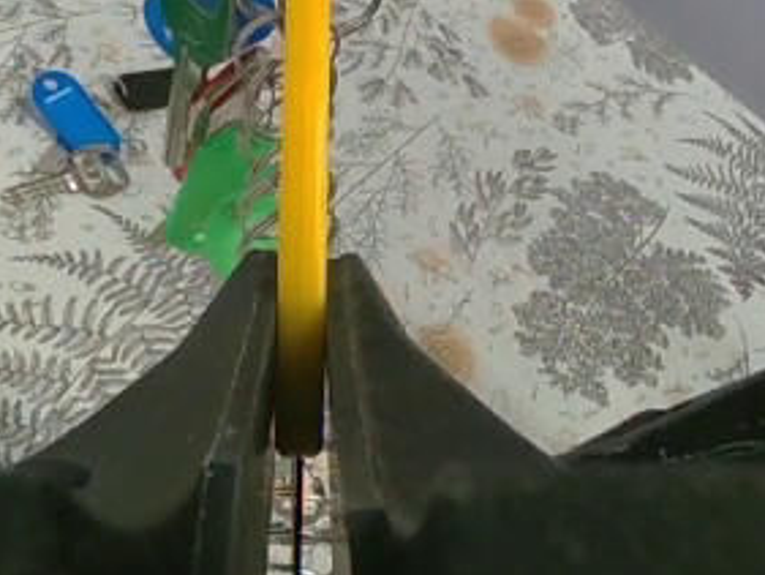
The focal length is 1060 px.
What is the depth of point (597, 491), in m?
0.034
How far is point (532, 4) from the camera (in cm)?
65.3
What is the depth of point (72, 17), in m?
0.499
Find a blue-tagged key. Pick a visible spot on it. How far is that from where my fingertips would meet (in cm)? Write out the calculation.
Where the fingertips would meet: at (297, 275), depth ≈ 14.9 cm
Blue-tagged key: at (61, 102), depth ≈ 44.7 cm
Forward = object depth − fingertip depth = 44.7 − 14.9 = 29.8 cm
Right of the fingertips ≈ -10.7 cm
Down from the fingertips ≈ -3.6 cm
Straight-line distance = √(forward² + right² + down²) = √(29.8² + (-10.7)² + (-3.6)²) = 31.9 cm
